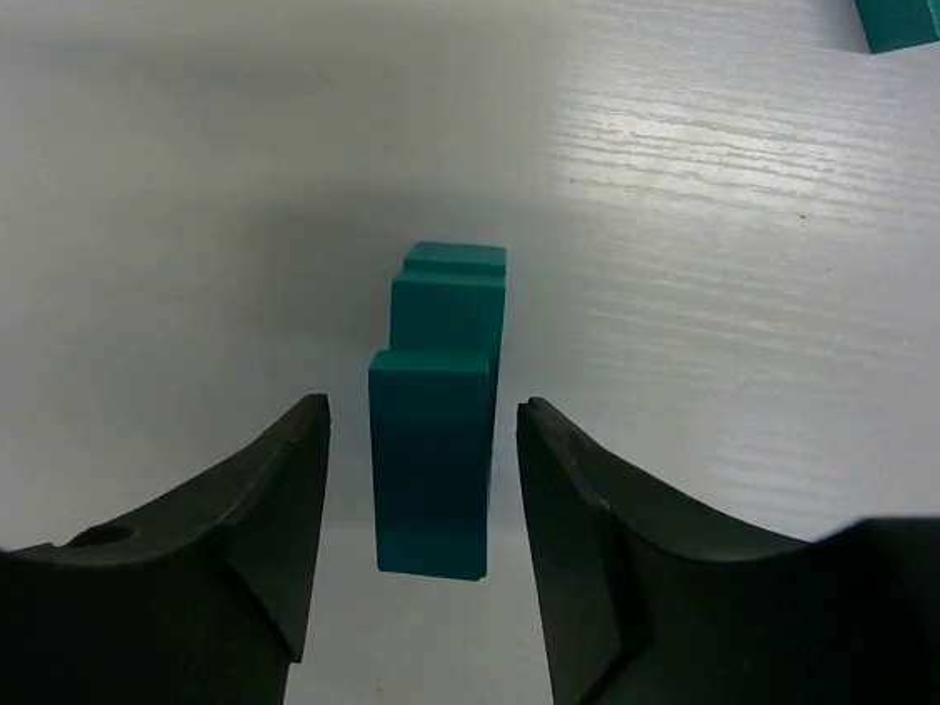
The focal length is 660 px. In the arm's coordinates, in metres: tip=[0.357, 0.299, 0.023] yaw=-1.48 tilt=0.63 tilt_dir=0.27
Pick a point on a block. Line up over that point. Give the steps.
Block: at (429, 397)
Going straight down, the gripper lands at: (423, 408)
Error right in the picture ≈ 0.003 m
Error up in the picture ≈ 0.007 m
Picture right, in the arm's axes = (cos(yaw), sin(yaw)) = (cos(-1.48), sin(-1.48)) = (0.091, -0.996)
Picture up, in the arm's axes = (-sin(yaw), cos(yaw)) = (0.996, 0.091)
Move = error right · picture right + error up · picture up = 0.003 · (0.091, -0.996) + 0.007 · (0.996, 0.091) = (0.007, -0.002) m
New position = tip + move = (0.357, 0.299) + (0.007, -0.002) = (0.364, 0.297) m
Distance to move = √(0.007² + (-0.002)²) = 0.007 m
Already lined up (within 0.02 m)? 0.007 < 0.02, so yes
